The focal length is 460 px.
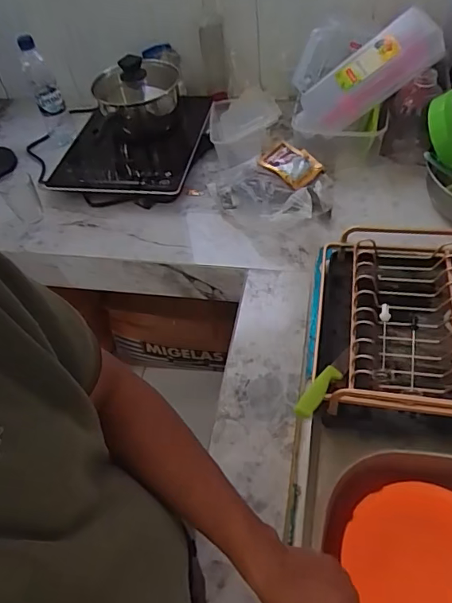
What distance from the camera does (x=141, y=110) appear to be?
37.42 inches

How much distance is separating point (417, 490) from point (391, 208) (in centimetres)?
49.4

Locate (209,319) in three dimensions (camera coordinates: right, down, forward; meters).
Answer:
(-0.047, 0.052, 1.336)

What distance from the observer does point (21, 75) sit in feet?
3.495

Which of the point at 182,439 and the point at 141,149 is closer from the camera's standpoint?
the point at 182,439

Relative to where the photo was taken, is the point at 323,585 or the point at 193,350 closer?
the point at 323,585

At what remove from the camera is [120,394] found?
0.401m

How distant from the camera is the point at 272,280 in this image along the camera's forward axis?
775mm

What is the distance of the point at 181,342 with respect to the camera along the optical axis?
4.568 feet

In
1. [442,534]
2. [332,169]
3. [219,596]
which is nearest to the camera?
[219,596]

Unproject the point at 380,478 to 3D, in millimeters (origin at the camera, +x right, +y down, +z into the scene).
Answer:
(214, 245, 636)

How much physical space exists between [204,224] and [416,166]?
44.6 centimetres

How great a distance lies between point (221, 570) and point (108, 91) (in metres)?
0.910

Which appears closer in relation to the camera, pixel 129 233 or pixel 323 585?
pixel 323 585

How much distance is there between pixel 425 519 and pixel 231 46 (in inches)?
37.09

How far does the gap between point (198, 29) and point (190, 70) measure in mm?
122

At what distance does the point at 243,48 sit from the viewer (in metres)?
0.973

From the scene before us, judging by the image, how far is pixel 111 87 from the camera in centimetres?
96.4

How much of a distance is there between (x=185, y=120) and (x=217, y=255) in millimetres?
379

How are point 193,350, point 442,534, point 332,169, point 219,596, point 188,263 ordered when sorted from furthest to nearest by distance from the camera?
1. point 193,350
2. point 332,169
3. point 188,263
4. point 442,534
5. point 219,596

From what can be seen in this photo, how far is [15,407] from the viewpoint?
257 mm

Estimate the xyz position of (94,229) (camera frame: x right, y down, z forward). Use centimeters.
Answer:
(-25.3, -13.8, 88.1)

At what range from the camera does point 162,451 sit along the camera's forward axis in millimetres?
412
